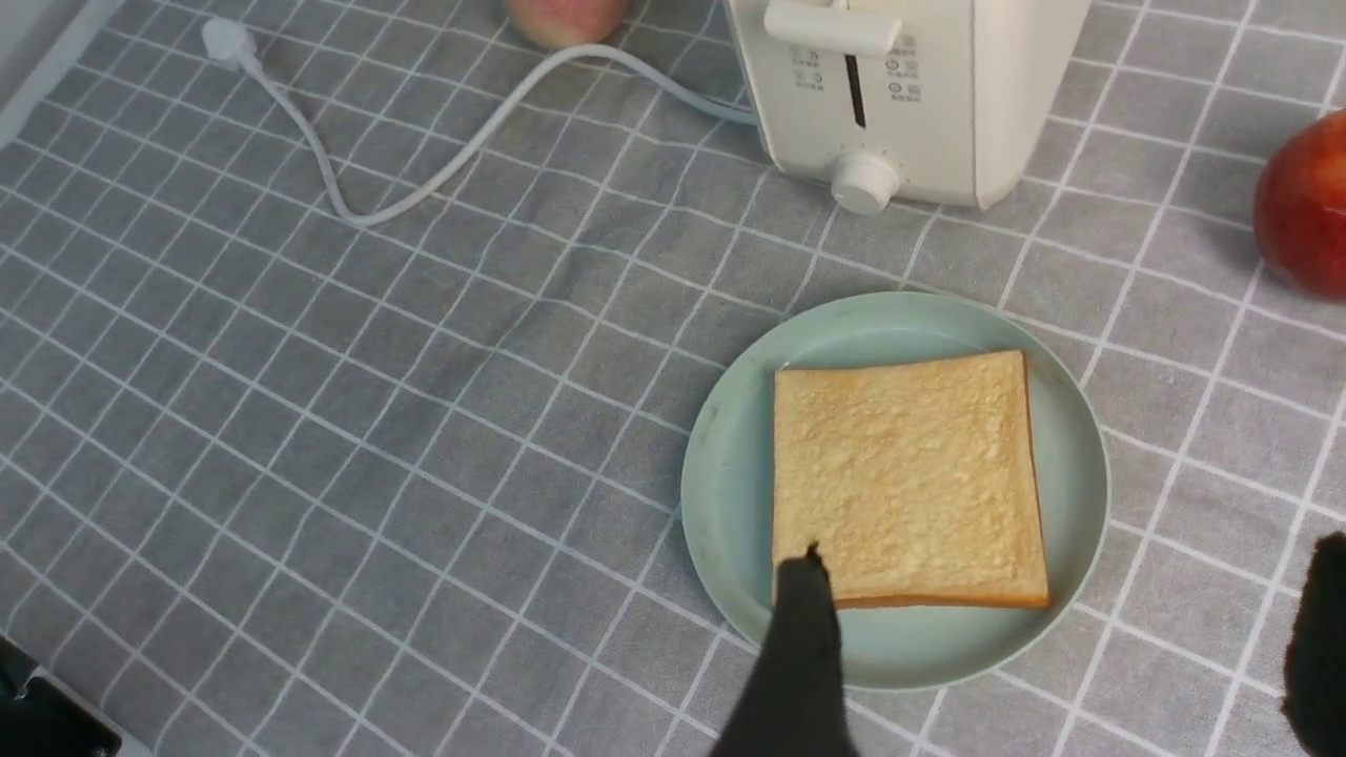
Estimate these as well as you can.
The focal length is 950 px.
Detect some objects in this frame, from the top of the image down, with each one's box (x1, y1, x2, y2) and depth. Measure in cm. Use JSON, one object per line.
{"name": "white toaster", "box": [725, 0, 1089, 213], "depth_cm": 41.7}
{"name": "light green plate", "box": [681, 292, 1109, 691], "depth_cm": 45.8}
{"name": "slice of toast", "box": [772, 351, 1051, 608], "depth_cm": 40.2}

